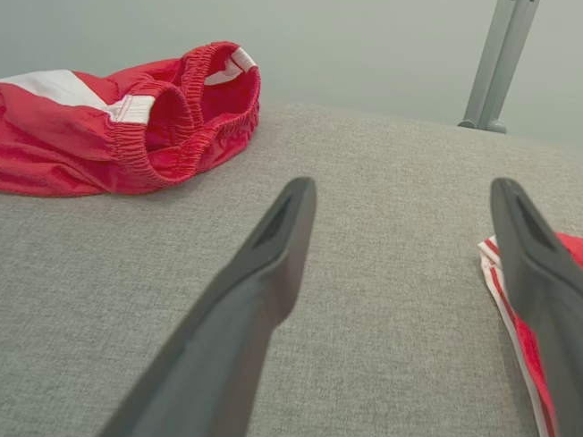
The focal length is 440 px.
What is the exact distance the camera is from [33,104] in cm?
31.4

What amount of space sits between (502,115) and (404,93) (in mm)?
197

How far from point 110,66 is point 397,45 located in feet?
1.61

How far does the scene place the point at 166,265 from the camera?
26.8cm

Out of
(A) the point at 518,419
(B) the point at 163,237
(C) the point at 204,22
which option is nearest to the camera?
(A) the point at 518,419

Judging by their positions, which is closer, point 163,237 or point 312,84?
point 163,237

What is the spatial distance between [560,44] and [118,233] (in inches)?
29.07

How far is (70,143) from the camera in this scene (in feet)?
0.97

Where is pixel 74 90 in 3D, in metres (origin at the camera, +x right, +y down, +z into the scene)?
(-0.147, -0.089, 0.326)

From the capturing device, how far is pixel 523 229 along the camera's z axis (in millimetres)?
81

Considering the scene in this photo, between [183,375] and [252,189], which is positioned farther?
[252,189]

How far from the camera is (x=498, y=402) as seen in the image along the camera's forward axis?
20.6 cm

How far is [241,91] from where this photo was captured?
372mm

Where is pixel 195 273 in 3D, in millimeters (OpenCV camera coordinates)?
(-52, 29, 264)

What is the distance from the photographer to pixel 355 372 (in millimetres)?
220

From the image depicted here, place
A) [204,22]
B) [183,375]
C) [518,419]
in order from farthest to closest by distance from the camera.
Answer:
[204,22], [518,419], [183,375]

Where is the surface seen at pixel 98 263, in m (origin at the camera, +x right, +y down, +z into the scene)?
(-0.103, 0.023, 0.269)

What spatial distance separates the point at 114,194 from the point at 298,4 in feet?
1.67

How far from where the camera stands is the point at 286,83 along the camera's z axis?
0.77 metres

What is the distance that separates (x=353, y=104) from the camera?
77.4 cm

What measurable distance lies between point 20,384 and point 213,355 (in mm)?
189

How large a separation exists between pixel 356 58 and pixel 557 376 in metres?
0.73

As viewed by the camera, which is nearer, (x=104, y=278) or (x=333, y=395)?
(x=333, y=395)
